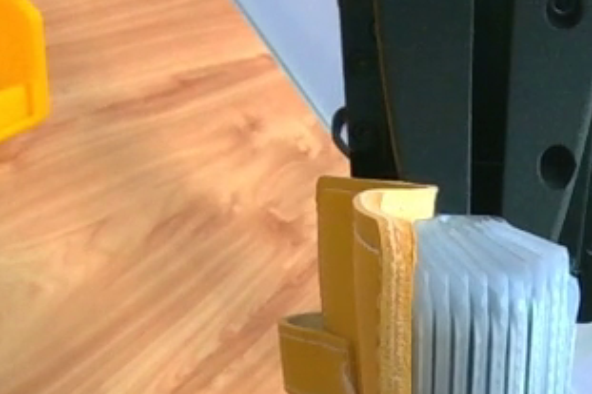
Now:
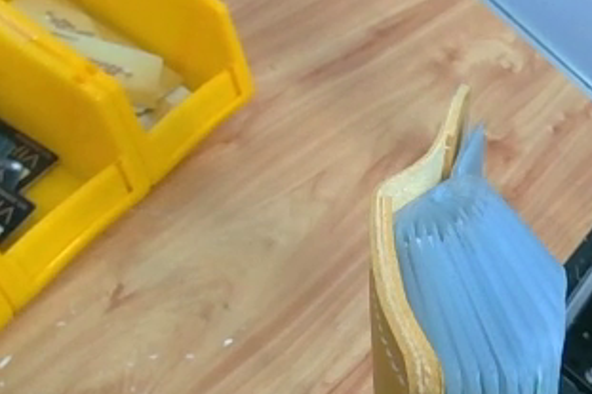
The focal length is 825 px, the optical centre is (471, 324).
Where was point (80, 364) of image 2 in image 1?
out of view
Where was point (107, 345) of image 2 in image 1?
out of view
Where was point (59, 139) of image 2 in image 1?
out of view
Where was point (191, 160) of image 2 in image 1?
out of view
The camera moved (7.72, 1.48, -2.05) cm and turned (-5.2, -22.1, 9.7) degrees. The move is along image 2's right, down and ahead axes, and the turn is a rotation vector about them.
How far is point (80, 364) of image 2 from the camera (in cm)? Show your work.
Same point in image 1: out of view, so can't triangulate
Estimated depth ≈ 47.1 cm
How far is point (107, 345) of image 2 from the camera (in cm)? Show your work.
Same point in image 1: out of view, so can't triangulate
Estimated depth ≈ 48.3 cm
